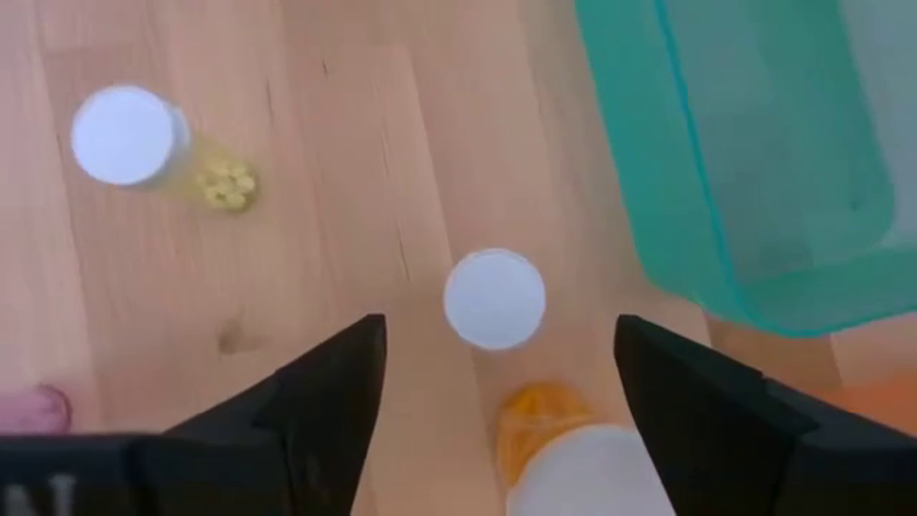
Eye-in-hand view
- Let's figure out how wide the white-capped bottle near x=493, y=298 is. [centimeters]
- It's about 2.5 cm across.
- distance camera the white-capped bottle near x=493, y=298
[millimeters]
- 117 mm or so.
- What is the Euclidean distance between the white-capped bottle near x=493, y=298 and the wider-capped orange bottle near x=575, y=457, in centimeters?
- ~4.2 cm
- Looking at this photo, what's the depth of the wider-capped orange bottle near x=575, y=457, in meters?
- Depth: 0.108 m.
